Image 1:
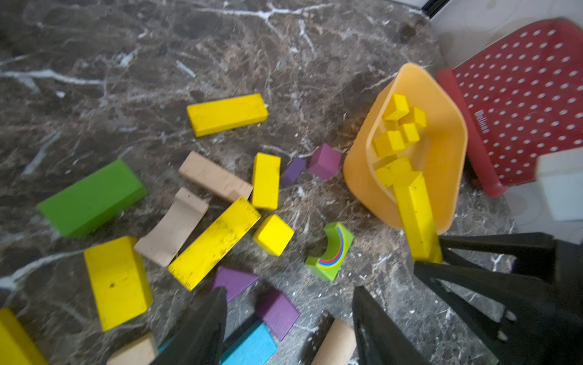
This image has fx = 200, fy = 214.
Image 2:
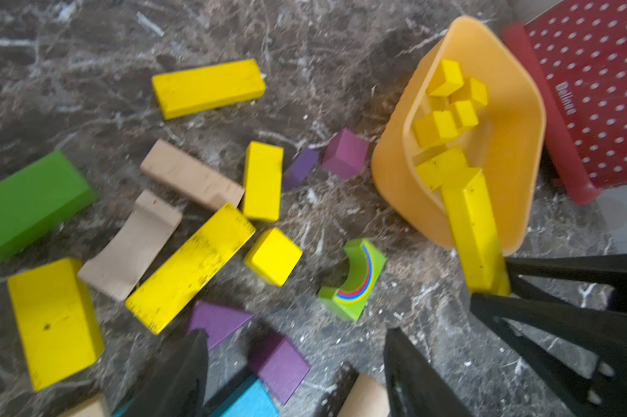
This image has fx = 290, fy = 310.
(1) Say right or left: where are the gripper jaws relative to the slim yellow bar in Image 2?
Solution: right
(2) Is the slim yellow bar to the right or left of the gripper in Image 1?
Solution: left
